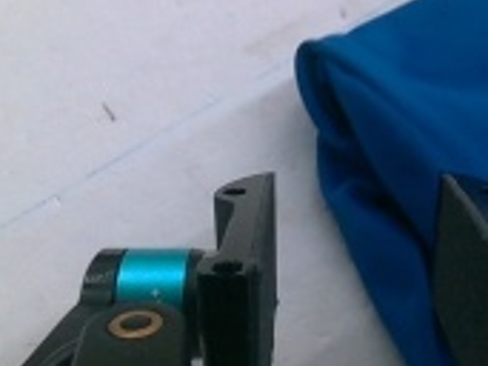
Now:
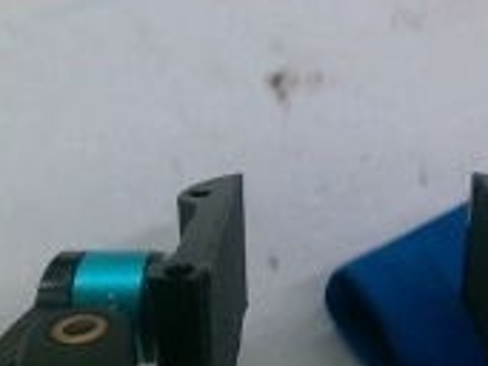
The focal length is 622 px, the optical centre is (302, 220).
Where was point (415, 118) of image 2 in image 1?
hidden
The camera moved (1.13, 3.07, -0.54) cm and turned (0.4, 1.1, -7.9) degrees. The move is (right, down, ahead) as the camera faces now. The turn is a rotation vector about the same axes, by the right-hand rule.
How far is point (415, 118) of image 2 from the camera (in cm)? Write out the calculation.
Same point in image 1: hidden, so can't triangulate
Depth by eye ≈ 14.3 cm
